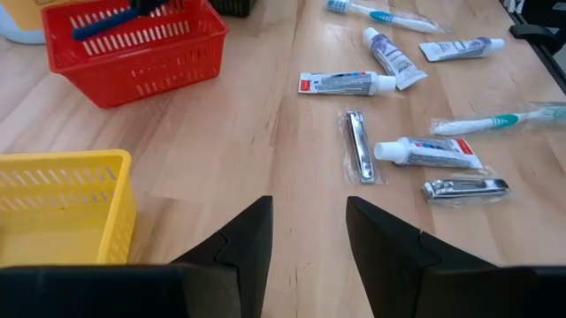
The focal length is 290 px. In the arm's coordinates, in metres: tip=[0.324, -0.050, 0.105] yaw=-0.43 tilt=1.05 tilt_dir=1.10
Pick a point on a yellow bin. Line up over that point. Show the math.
Yellow bin: at (67, 203)
Going straight down, the gripper lands at: (288, 294)
Error right in the image ~ -0.165 m
Error up in the image ~ 0.056 m
Image right, in the arm's axes = (cos(yaw), sin(yaw)) = (cos(-0.43), sin(-0.43)) = (0.909, -0.417)
Image up, in the arm's axes = (-sin(yaw), cos(yaw)) = (0.417, 0.909)
Move = error right * image right + error up * image up = -0.165 * (0.909, -0.417) + 0.056 * (0.417, 0.909) = (-0.127, 0.120) m
Target = tip + move = (0.324, -0.050) + (-0.127, 0.120) = (0.197, 0.070) m
Length of the move = sqrt((-0.127)**2 + 0.120**2) = 0.175 m
Lined up before the move (within 0.02 m)? 0.175 >= 0.02, so no
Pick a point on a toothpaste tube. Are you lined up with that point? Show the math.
Toothpaste tube: at (352, 83)
Going straight down, the gripper lands at: (288, 294)
Error right in the image ~ 0.066 m
Error up in the image ~ 0.205 m
Image right, in the arm's axes = (cos(yaw), sin(yaw)) = (cos(-0.43), sin(-0.43)) = (0.909, -0.417)
Image up, in the arm's axes = (-sin(yaw), cos(yaw)) = (0.417, 0.909)
Move = error right * image right + error up * image up = 0.066 * (0.909, -0.417) + 0.205 * (0.417, 0.909) = (0.145, 0.159) m
Target = tip + move = (0.324, -0.050) + (0.145, 0.159) = (0.469, 0.109) m
Length of the move = sqrt(0.145**2 + 0.159**2) = 0.215 m
Lined up (within 0.02 m)? 0.215 >= 0.02, so no
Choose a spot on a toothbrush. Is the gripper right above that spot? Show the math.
Toothbrush: at (549, 114)
Going straight down, the gripper lands at: (288, 294)
Error right in the image ~ 0.288 m
Error up in the image ~ 0.188 m
Image right, in the arm's axes = (cos(yaw), sin(yaw)) = (cos(-0.43), sin(-0.43)) = (0.909, -0.417)
Image up, in the arm's axes = (-sin(yaw), cos(yaw)) = (0.417, 0.909)
Move = error right * image right + error up * image up = 0.288 * (0.909, -0.417) + 0.188 * (0.417, 0.909) = (0.340, 0.051) m
Target = tip + move = (0.324, -0.050) + (0.340, 0.051) = (0.664, 0.001) m
Length of the move = sqrt(0.340**2 + 0.051**2) = 0.344 m
Lined up (within 0.02 m)? 0.344 >= 0.02, so no
